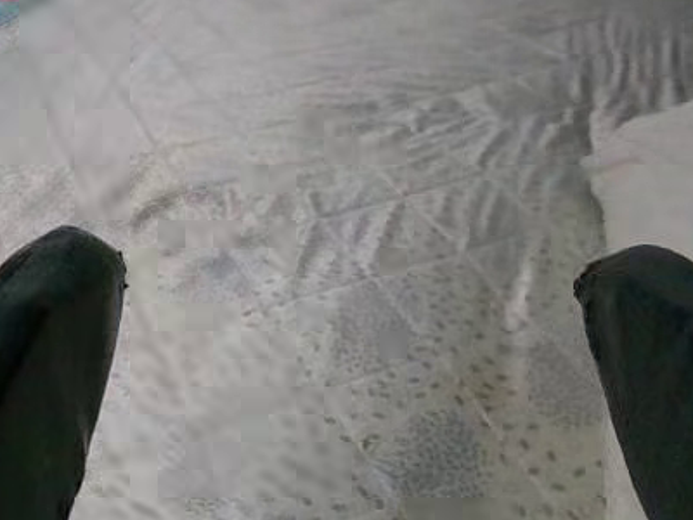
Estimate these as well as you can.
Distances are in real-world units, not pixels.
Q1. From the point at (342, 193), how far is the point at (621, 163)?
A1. Best guess: 25.5 centimetres.

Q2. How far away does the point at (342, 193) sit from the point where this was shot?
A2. Estimated at 70.9 centimetres.

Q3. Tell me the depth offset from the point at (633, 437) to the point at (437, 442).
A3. Around 39.0 centimetres deeper.

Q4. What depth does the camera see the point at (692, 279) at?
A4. I'd estimate 8.7 centimetres.

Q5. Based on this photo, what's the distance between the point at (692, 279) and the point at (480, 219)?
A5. I'd say 60.4 centimetres.

